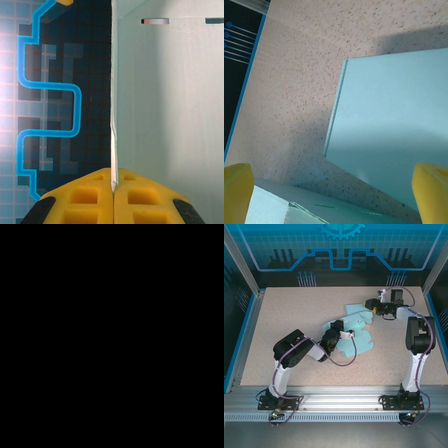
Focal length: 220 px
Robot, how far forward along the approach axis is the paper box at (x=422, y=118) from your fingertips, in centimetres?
That'd be 4.8 cm.
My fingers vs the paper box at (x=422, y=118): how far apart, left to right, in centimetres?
Around 5.7 cm to the right.
